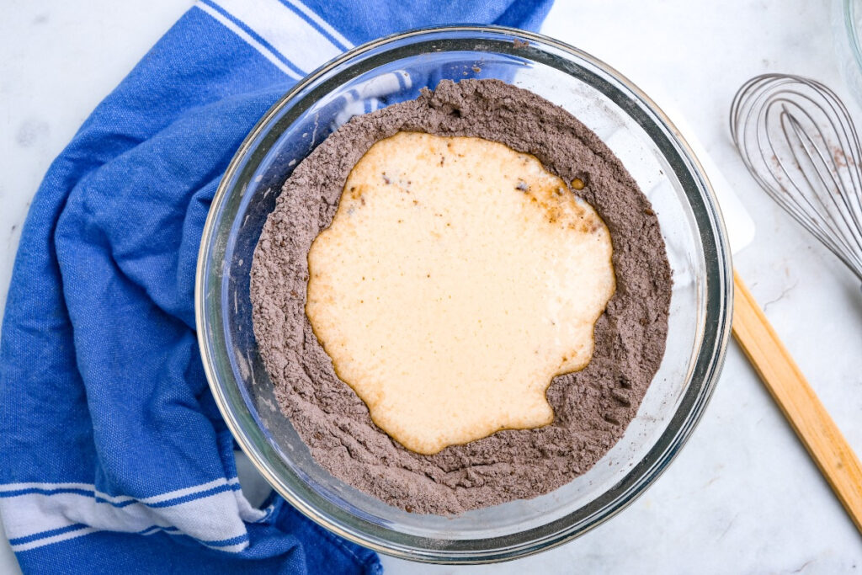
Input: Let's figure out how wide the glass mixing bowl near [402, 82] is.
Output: Approx. 25.8 cm
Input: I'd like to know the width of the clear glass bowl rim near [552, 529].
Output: Approx. 25.7 cm
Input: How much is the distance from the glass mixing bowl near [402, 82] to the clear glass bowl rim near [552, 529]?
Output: Approx. 22.9 cm
